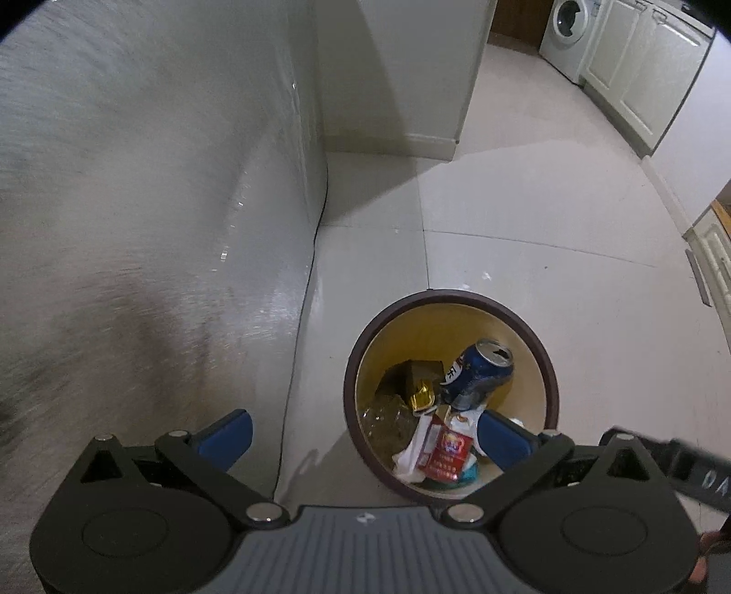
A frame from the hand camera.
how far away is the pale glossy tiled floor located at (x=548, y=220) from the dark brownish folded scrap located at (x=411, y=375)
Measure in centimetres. approx. 67.8 cm
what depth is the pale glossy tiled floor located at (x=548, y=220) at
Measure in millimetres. approx. 823 mm
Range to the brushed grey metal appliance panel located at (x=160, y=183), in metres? approx. 0.160 m
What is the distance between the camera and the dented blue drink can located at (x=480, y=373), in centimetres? approx. 40.4 cm
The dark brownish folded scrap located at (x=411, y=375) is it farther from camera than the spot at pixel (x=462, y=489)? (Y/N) Y
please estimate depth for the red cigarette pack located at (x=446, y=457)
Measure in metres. approx. 0.389 m
